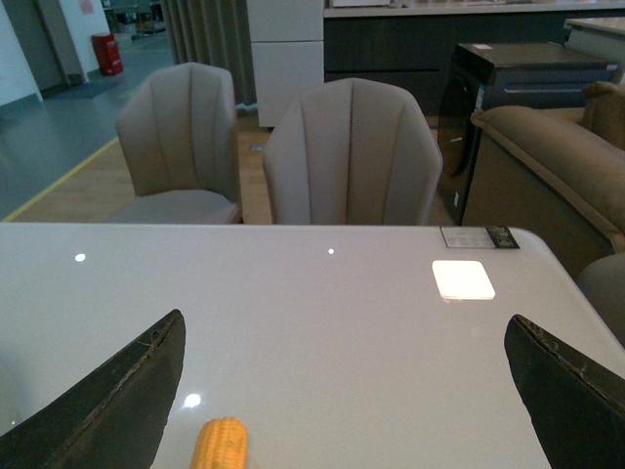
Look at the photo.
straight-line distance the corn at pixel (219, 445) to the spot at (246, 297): 29.7 cm
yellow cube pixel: not in frame
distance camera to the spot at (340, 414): 45.4 cm
